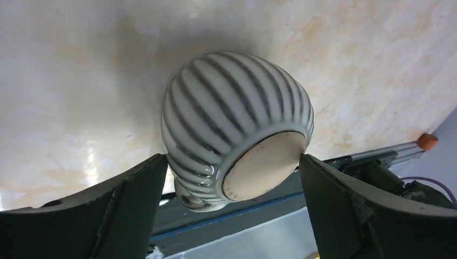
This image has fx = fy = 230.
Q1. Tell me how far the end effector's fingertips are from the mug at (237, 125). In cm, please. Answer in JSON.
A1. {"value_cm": 4.0}

